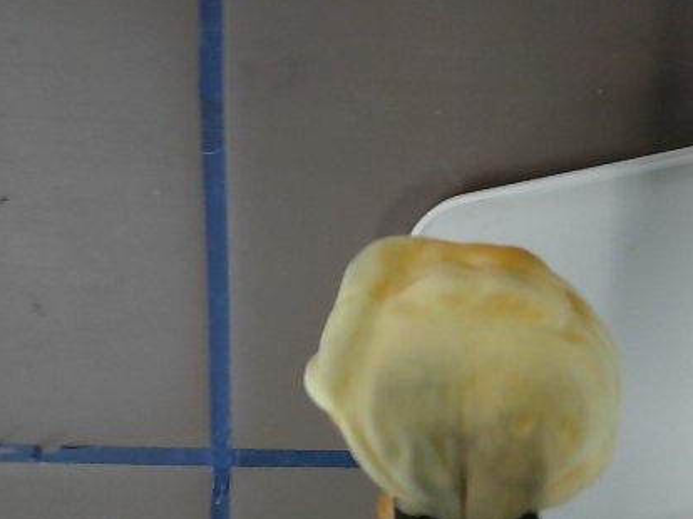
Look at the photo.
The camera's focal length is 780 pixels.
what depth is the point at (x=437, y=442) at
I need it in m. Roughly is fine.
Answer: Approx. 0.14 m
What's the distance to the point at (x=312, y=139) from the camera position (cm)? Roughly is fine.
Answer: Approx. 34 cm
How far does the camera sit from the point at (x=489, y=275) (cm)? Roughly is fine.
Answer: Approx. 16 cm
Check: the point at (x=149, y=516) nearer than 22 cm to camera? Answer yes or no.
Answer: No
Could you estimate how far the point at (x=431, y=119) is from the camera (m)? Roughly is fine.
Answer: Approx. 0.34 m
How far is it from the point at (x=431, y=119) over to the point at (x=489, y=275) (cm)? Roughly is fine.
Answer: Approx. 20 cm
